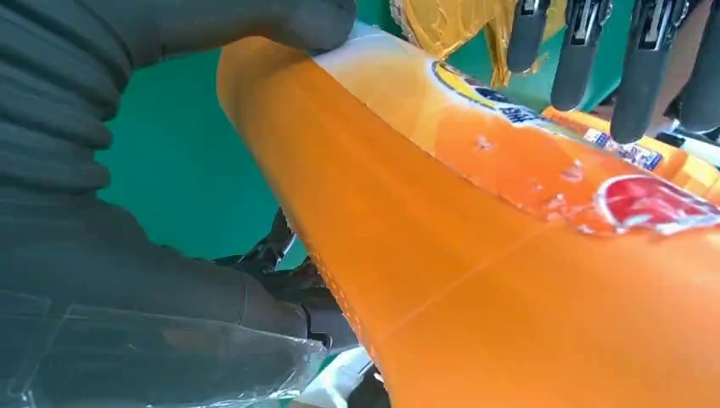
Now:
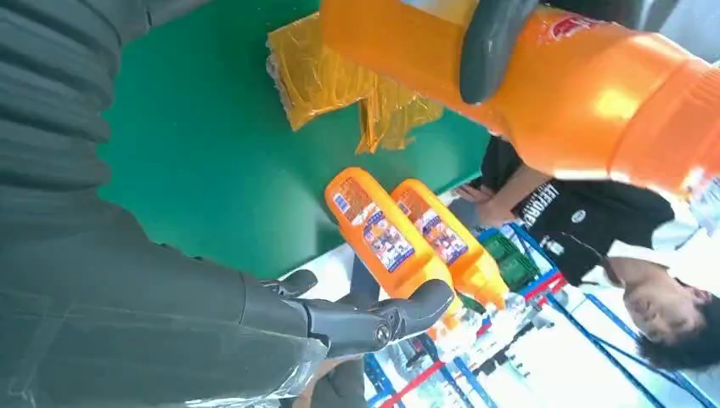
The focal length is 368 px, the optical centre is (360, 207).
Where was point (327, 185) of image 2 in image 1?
hidden
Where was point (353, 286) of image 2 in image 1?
hidden
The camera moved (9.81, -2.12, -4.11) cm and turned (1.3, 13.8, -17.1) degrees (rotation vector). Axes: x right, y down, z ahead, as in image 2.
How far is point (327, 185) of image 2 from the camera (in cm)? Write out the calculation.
Same point in image 1: hidden, so can't triangulate
Depth ≈ 58.9 cm
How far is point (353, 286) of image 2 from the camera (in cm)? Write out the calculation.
Same point in image 1: hidden, so can't triangulate
Depth ≈ 93.1 cm
